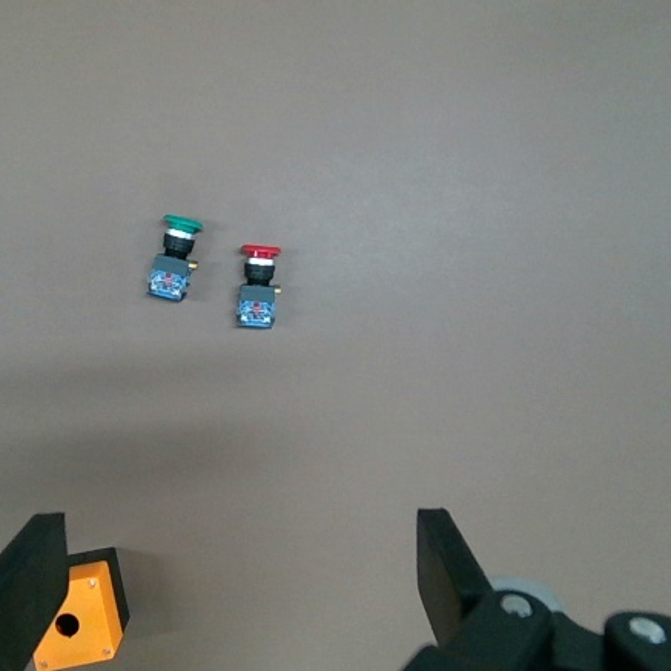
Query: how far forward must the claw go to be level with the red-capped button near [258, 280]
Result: 411 mm
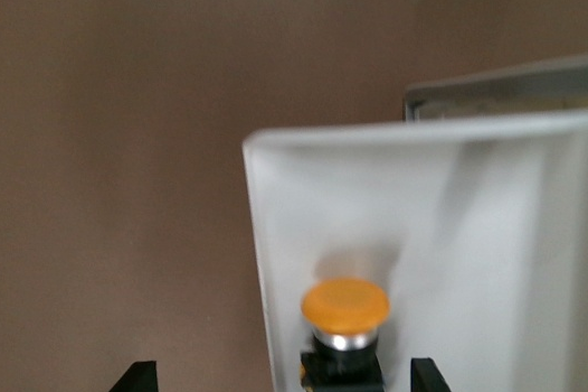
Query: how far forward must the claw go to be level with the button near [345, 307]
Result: 21 mm
